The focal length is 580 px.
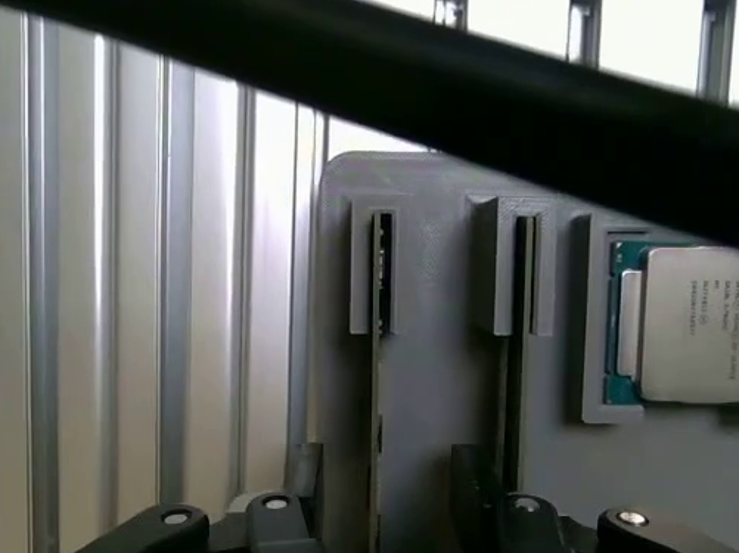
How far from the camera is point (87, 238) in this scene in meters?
0.172

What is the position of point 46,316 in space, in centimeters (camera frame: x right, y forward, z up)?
(-9.8, 17.1, -1.2)

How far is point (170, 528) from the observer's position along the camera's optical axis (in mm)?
94

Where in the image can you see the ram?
[378, 392]

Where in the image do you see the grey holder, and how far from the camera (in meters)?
[441, 244], 0.169 meters

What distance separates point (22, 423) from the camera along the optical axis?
0.170 m

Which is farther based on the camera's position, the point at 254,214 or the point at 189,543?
the point at 254,214

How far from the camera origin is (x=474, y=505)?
12.2 cm

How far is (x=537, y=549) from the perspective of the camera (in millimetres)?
90

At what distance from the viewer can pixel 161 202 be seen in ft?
0.567

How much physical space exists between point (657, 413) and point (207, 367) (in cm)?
13.5

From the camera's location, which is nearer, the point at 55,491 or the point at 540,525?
the point at 540,525

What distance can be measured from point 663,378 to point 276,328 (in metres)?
0.109

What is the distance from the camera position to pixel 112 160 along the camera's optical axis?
17.2 centimetres

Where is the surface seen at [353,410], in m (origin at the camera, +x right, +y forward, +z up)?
(-0.005, 0.172, -0.040)

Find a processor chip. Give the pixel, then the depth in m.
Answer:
[699, 325], 0.158 m

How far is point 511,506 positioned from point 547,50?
133mm

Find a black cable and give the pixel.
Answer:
(463, 81)

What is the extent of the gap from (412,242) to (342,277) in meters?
0.023

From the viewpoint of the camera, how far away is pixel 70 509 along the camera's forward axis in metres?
0.171
